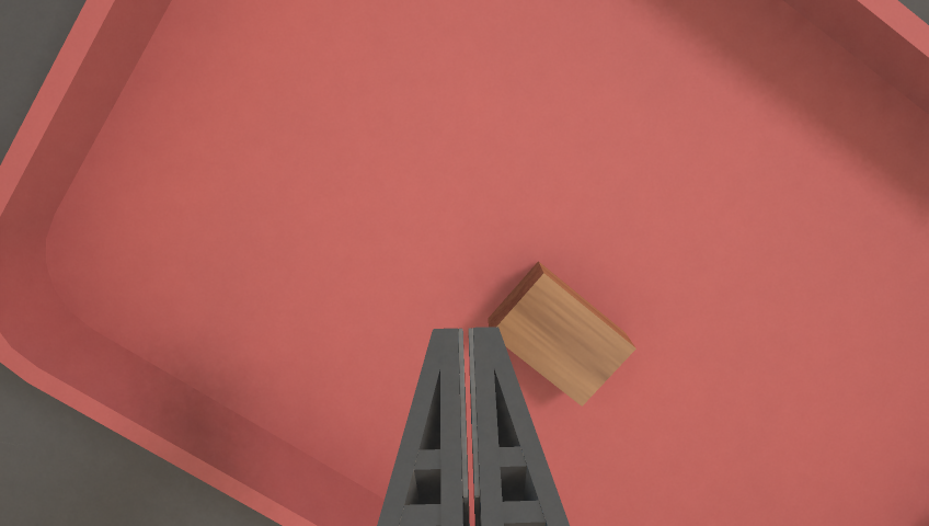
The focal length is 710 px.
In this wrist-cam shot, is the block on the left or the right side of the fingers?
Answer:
Right.
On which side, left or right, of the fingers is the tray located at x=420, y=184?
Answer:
Left, that's it.
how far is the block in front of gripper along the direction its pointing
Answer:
About 1.9 in.
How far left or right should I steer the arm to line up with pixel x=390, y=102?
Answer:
I'd say 0.7 in to the left.
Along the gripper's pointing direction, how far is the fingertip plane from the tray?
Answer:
Estimated 3.2 in.
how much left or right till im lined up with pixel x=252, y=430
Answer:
Just about 2.4 in to the left.
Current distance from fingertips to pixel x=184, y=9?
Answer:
I'd put it at 5.1 in.
